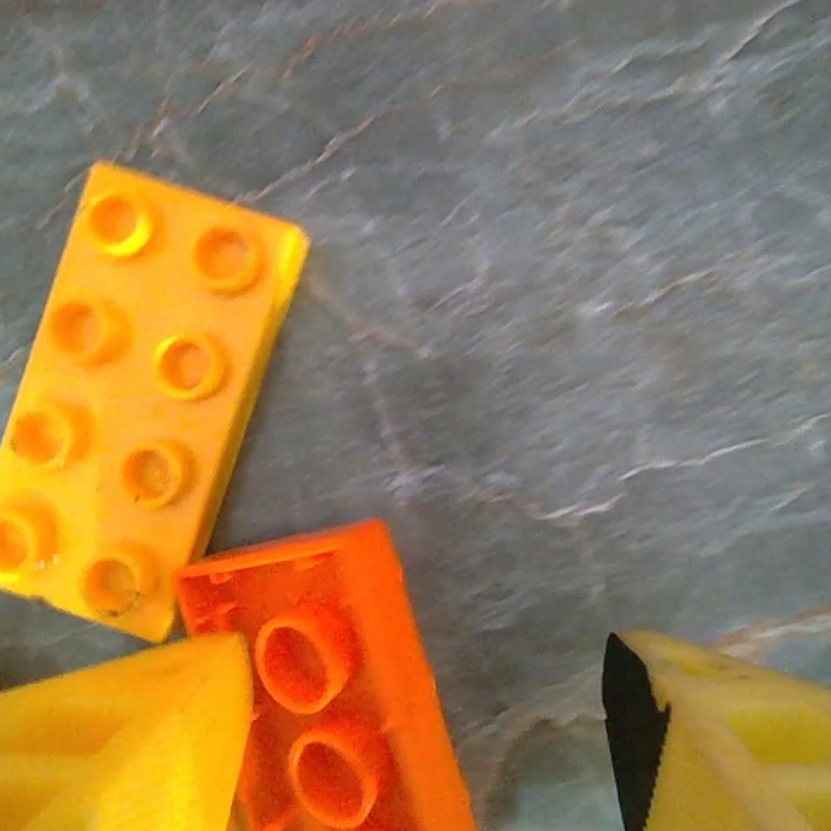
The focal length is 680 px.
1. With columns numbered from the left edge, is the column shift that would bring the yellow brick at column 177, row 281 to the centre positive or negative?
positive
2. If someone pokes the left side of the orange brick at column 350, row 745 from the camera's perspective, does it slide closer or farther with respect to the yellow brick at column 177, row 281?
farther
